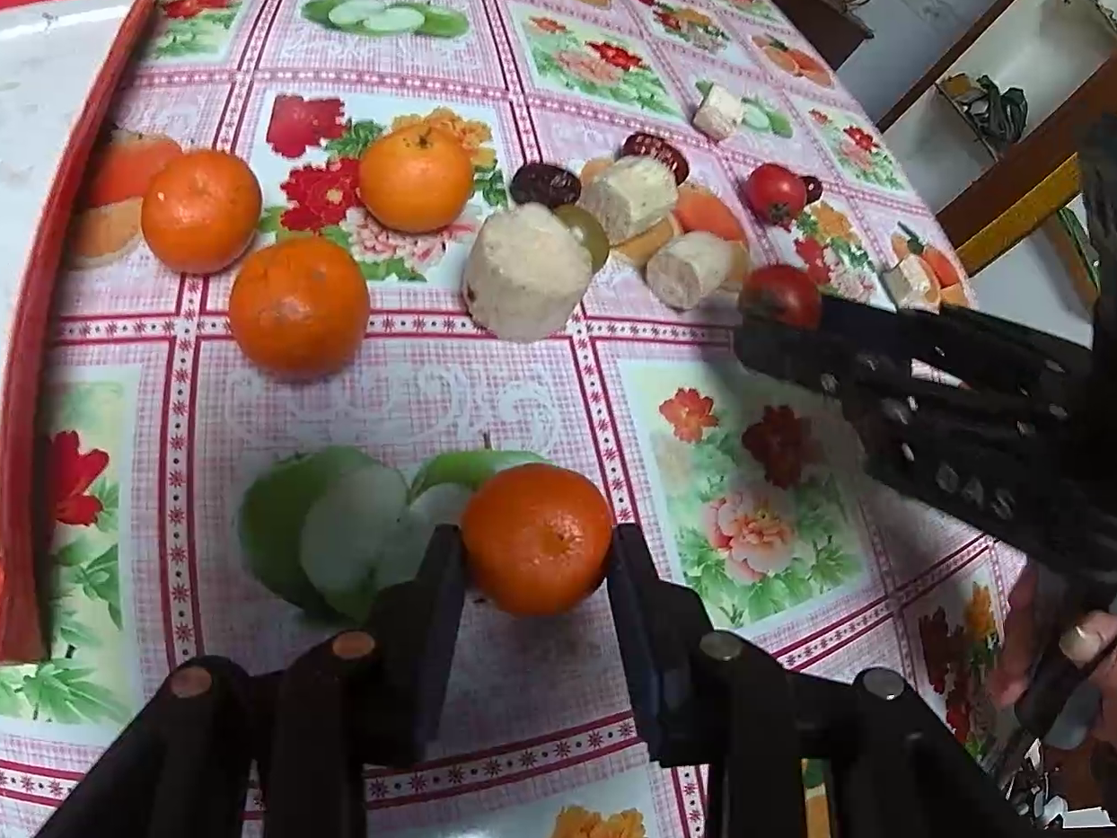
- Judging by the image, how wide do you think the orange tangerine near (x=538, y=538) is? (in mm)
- The physical width of the orange tangerine near (x=538, y=538) comes out to 31 millimeters.
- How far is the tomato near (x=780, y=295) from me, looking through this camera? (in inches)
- The tomato near (x=780, y=295) lies at roughly 6.5 inches from the camera.
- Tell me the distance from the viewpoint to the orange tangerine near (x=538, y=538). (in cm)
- Looking through the camera, the orange tangerine near (x=538, y=538) is about 10.6 centimeters away.
